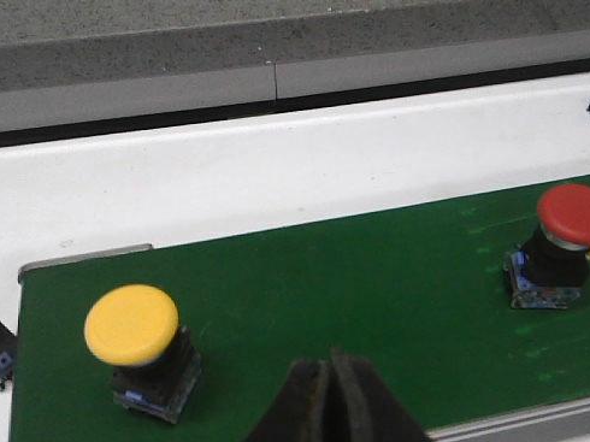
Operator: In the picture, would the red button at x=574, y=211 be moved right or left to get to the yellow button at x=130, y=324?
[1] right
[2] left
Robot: [2] left
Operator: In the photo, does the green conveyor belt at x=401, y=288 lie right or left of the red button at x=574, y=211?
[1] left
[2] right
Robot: [1] left
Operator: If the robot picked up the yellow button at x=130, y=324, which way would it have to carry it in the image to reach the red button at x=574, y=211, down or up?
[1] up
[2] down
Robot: [1] up
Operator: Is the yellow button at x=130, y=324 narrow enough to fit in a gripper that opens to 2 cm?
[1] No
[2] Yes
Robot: [1] No
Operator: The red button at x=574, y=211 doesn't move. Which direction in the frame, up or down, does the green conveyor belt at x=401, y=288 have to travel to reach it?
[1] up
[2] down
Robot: [1] up
